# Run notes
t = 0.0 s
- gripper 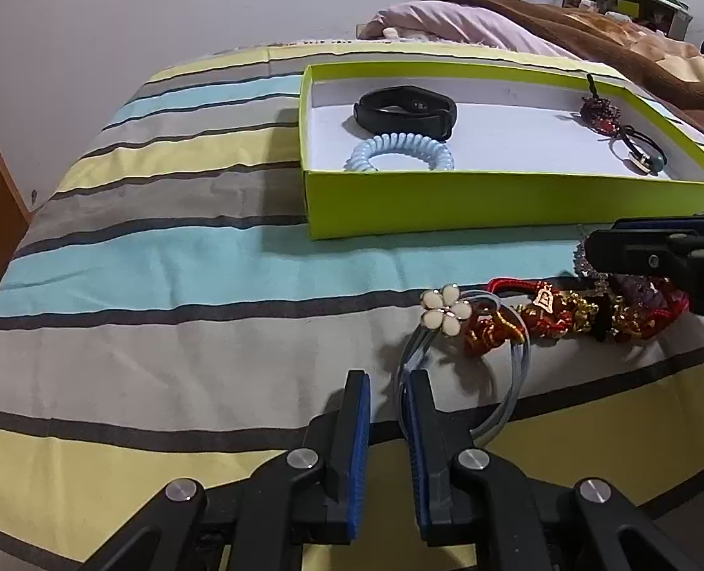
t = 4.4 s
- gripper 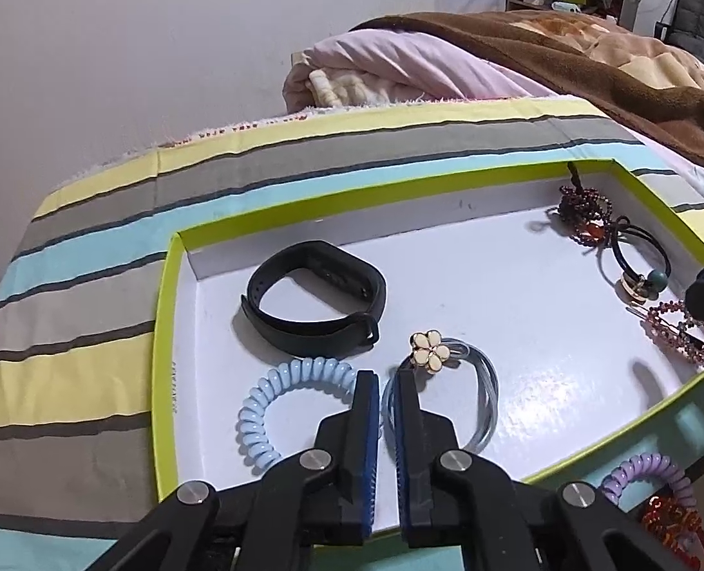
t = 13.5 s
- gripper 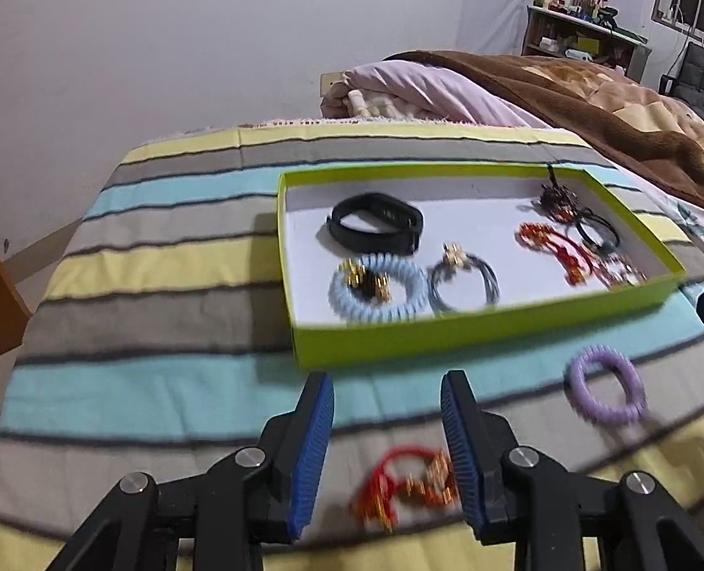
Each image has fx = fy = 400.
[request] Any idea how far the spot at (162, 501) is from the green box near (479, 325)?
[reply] About 16.8 centimetres.
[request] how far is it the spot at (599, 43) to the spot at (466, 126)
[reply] About 230.2 centimetres.
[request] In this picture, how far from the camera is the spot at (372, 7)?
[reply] About 126.4 centimetres.
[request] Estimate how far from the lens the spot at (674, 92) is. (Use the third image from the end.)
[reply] About 47.6 centimetres.
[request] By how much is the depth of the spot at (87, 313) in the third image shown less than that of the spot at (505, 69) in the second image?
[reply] 26.2 centimetres.
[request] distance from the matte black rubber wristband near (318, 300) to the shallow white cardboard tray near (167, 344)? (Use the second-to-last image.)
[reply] About 7.6 centimetres.
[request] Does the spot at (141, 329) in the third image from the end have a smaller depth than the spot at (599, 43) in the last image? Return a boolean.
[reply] True
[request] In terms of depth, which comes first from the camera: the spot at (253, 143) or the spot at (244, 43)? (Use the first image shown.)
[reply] The spot at (253, 143).
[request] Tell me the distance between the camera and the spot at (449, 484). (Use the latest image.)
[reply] About 15.4 centimetres.
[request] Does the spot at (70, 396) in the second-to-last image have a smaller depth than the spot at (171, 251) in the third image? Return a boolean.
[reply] True
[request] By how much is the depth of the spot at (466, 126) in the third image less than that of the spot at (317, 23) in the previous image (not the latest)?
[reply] 73.1 centimetres.
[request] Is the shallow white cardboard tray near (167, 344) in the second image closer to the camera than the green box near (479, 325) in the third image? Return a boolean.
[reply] True
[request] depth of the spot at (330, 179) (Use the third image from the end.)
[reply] About 15.0 centimetres.
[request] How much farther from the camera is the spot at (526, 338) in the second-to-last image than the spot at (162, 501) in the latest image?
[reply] 10.0 centimetres.
